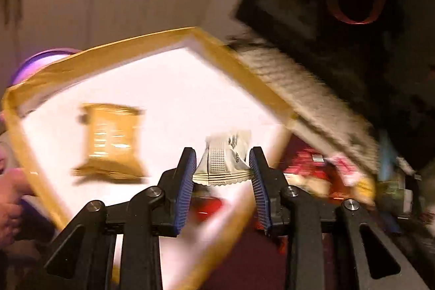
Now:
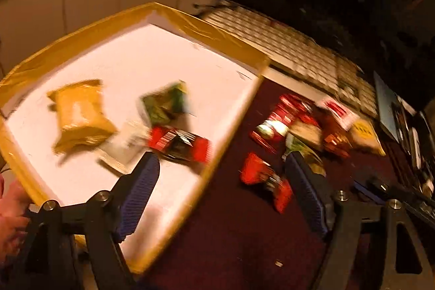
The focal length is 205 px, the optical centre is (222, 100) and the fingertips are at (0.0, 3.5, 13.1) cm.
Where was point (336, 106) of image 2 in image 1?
[345, 163]
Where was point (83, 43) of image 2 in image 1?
[117, 57]
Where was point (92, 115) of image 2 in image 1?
[122, 148]
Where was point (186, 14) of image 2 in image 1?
[222, 48]
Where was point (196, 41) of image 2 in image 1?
[227, 78]
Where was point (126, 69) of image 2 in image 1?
[157, 96]
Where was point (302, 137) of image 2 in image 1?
[313, 190]
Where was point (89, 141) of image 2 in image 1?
[114, 175]
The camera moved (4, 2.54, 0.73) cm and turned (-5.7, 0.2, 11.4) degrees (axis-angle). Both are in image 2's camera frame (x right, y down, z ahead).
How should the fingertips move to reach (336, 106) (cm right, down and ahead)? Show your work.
Match in image 1: (345, 163)
Lens distortion: too large to triangulate
Estimated depth: about 30.3 cm
Right of the camera: about 18.8 cm
Down from the camera: about 1.1 cm
Offset = (right, down, depth) - fingertips = (18.8, 1.1, 30.3) - (0.0, 3.5, 13.1) = (18.8, -2.4, 17.2) cm
Between the fingers? no
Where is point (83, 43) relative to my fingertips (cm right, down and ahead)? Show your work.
Match in image 1: (117, 57)
Lens distortion: too large to triangulate
Estimated depth: about 22.6 cm
Right of the camera: about -19.0 cm
Down from the camera: about -7.7 cm
Offset = (right, down, depth) - fingertips = (-19.0, -7.7, 22.6) - (0.0, 3.5, 13.1) = (-19.0, -11.2, 9.5) cm
Between the fingers? no
